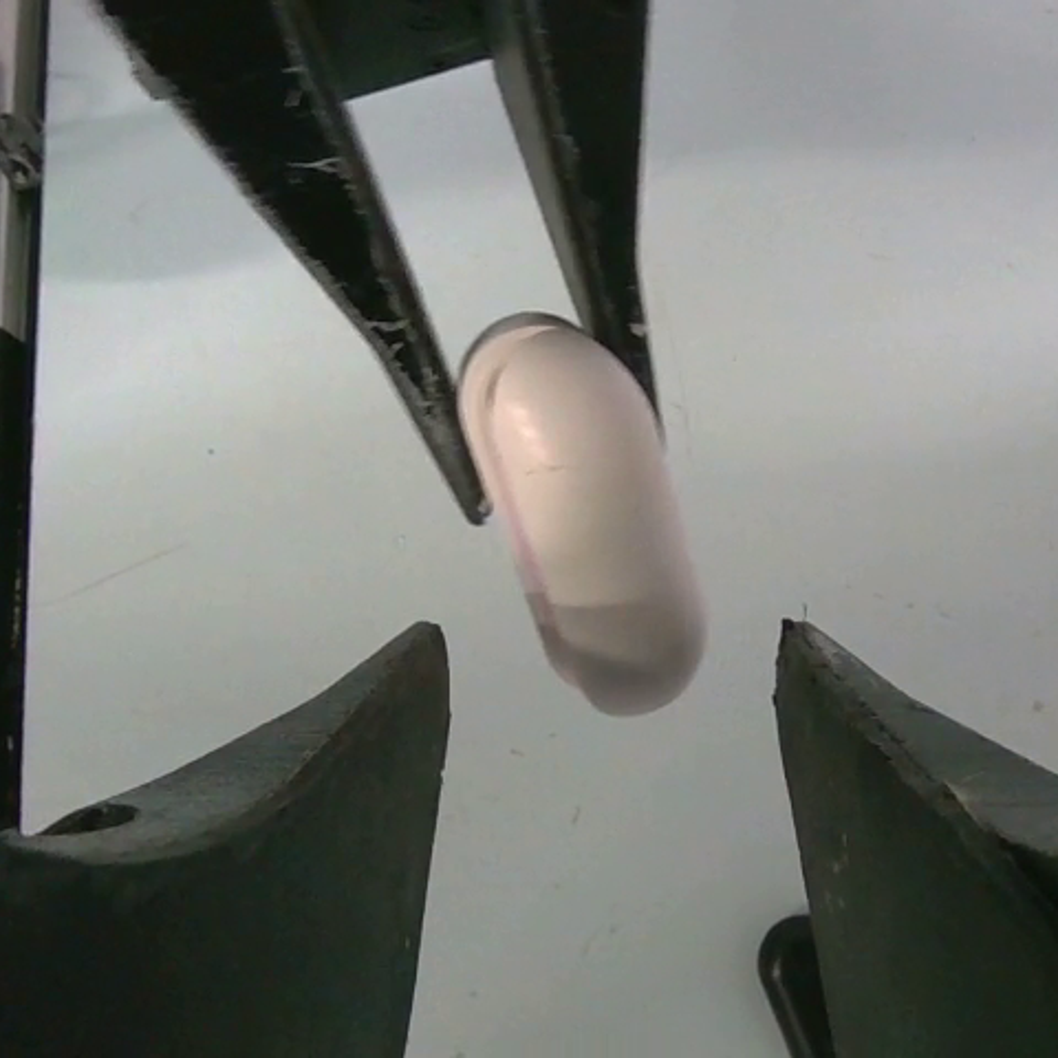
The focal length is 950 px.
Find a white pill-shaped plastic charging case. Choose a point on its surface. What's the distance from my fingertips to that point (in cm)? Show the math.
Where the fingertips would meet: pixel (613, 642), depth ≈ 14.9 cm
White pill-shaped plastic charging case: pixel (558, 419), depth ≈ 13.5 cm
Ahead = object depth - fingertip depth = 13.5 - 14.9 = -1.4 cm
Right of the fingertips ≈ -0.8 cm
Down from the fingertips ≈ -3.3 cm
Straight-line distance = √(ahead² + right² + down²) = √((-1.4)² + (-0.8)² + (-3.3)²) = 3.7 cm
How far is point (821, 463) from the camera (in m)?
0.448
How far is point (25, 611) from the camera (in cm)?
43.3
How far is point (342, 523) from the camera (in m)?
0.440
